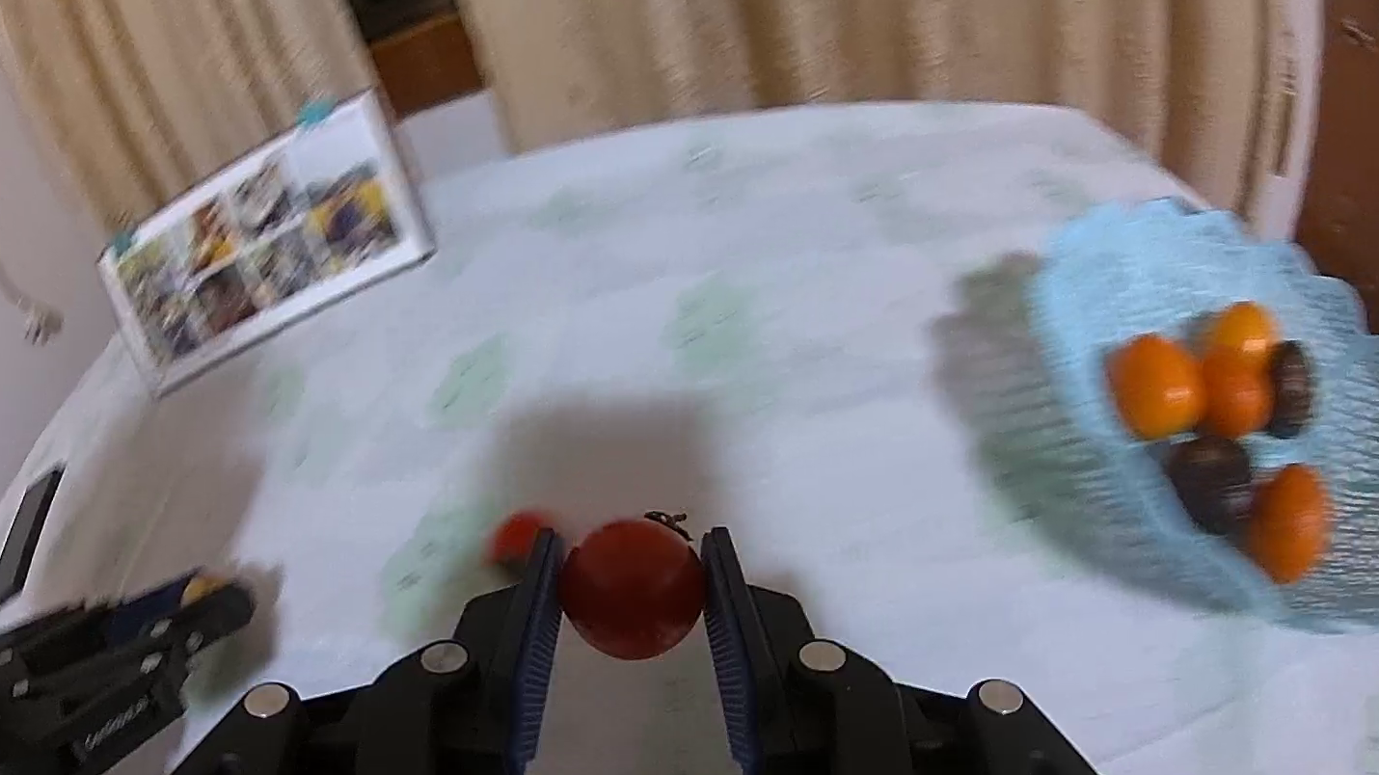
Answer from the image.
(1) How wide must the gripper open to fit around the dark red tomato at pixel (x=632, y=587)? I need it in metres.
Solution: 0.028 m
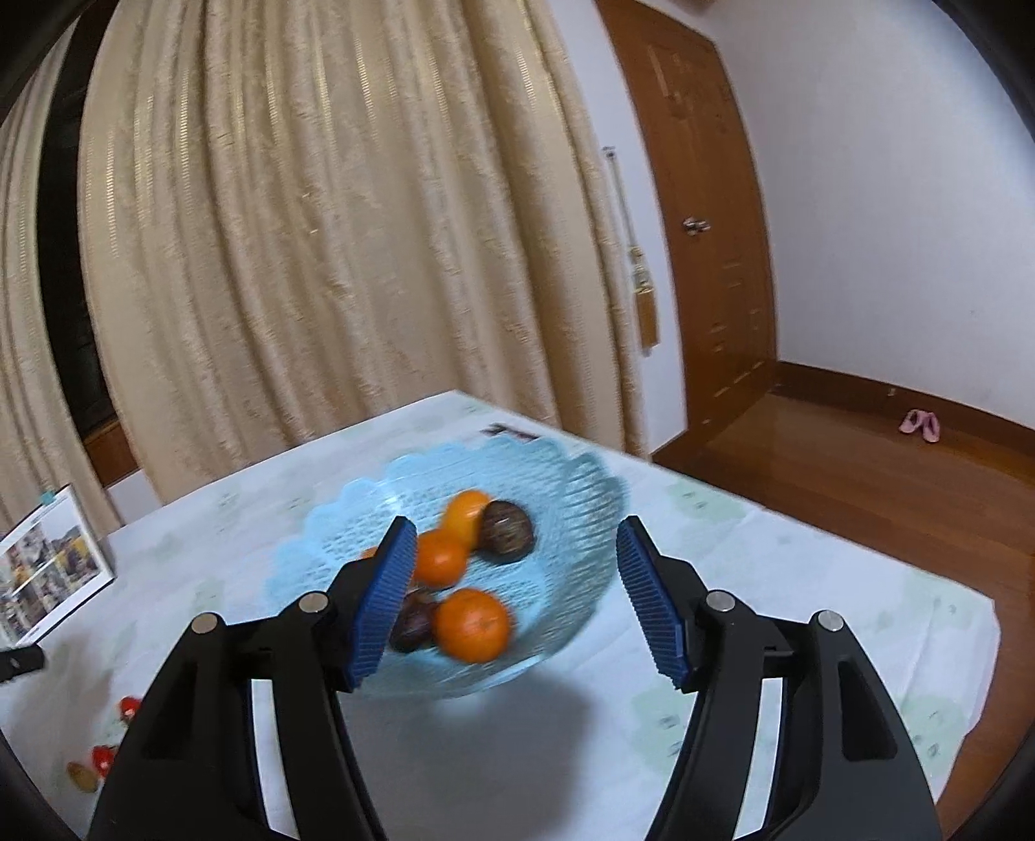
(2) How wide must the gripper open to fit around the dark fruit at pixel (x=506, y=529)? I need it in metres.
Solution: 0.035 m
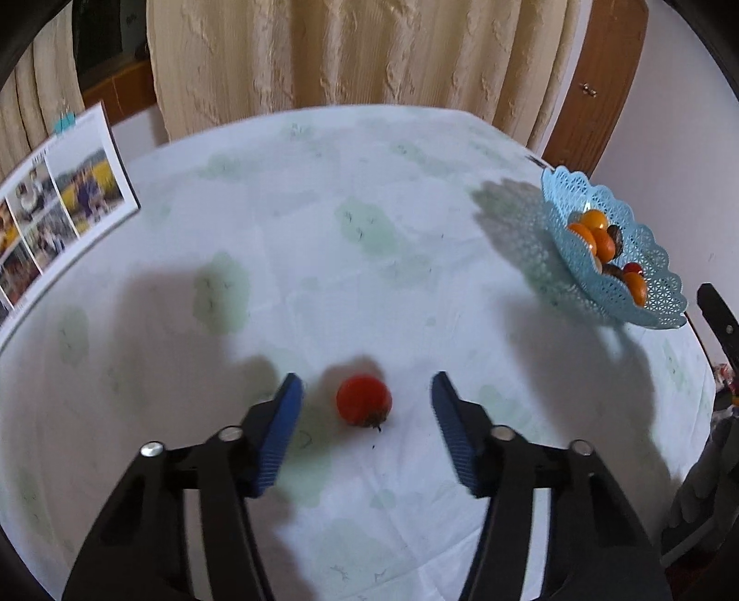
(3) How wide must the gripper open to fit around the small red tomato at pixel (x=363, y=400)? I need it in metres.
Solution: 0.028 m
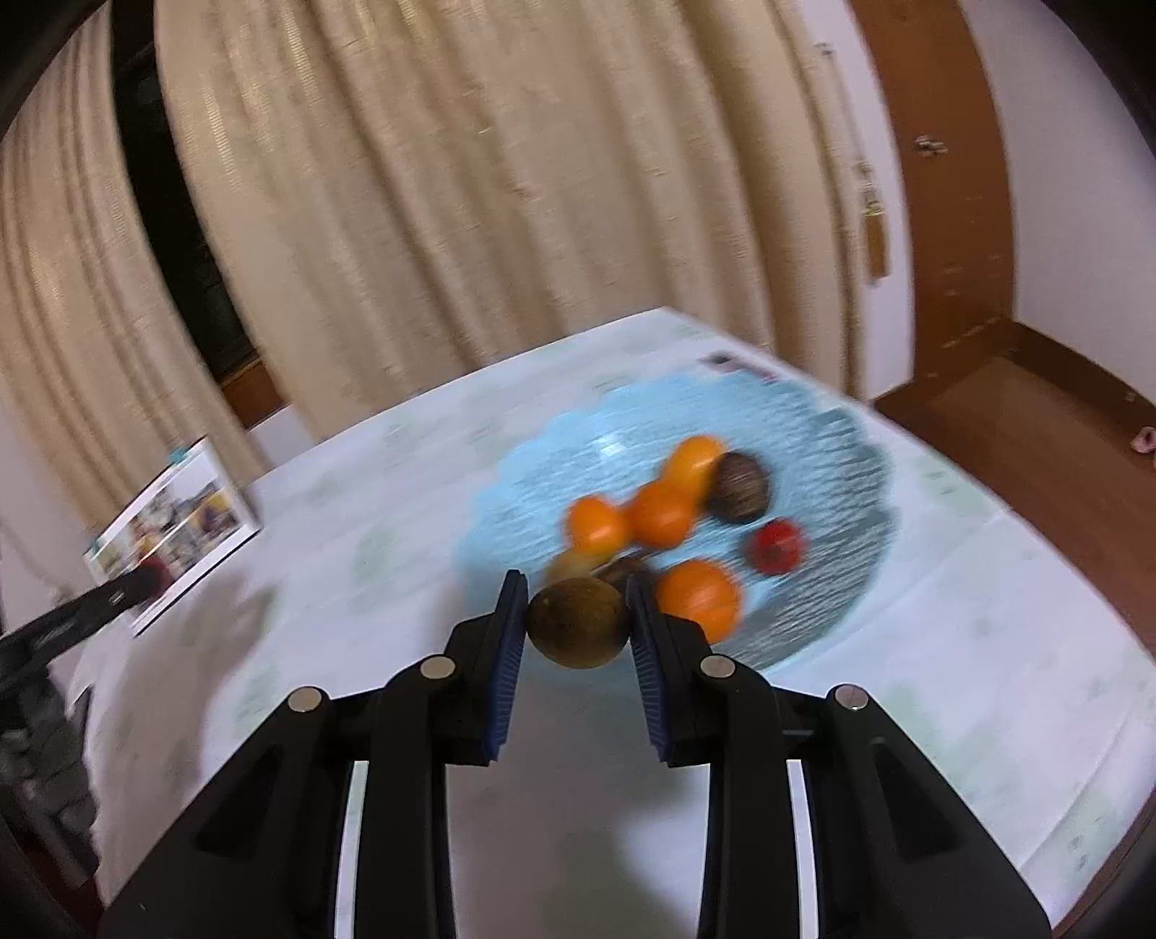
(4) How wide must the gripper open to fit around the brown fruit at pixel (x=576, y=622)? I need it in metres.
Solution: 0.026 m
